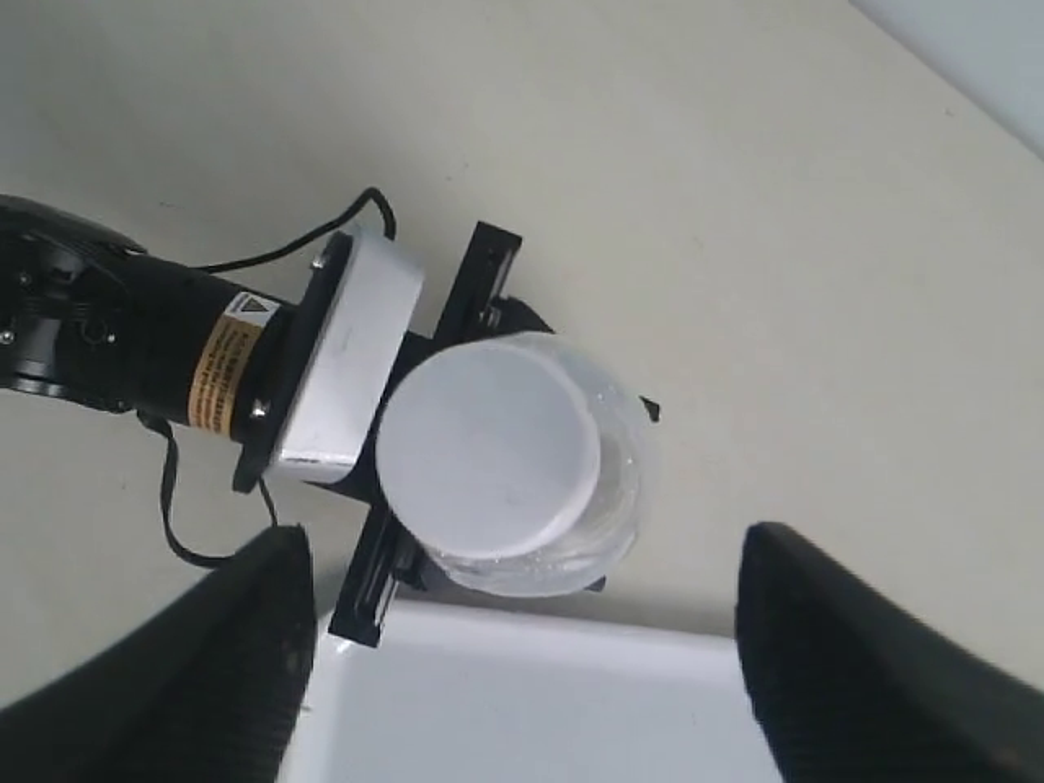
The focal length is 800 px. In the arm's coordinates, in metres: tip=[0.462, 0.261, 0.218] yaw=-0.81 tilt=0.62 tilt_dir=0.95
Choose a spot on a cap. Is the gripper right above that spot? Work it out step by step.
Cap: pixel (488, 452)
Spot straight below the gripper: (560, 578)
Offset right in the image ≈ -0.008 m
Offset up in the image ≈ 0.022 m
Image right, in the arm's axes = (cos(yaw), sin(yaw)) = (cos(-0.81), sin(-0.81)) = (0.689, -0.724)
Image up, in the arm's axes = (-sin(yaw), cos(yaw)) = (0.724, 0.689)
Move = offset right × image right + offset up × image up = -0.008 × (0.689, -0.724) + 0.022 × (0.724, 0.689) = (0.010, 0.021) m
New position = tip + move = (0.462, 0.261) + (0.010, 0.021) = (0.472, 0.282) m
Length of the move = √(0.010² + 0.021²) = 0.023 m
Lined up (within 0.02 m)? 0.023 ≥ 0.02, so no
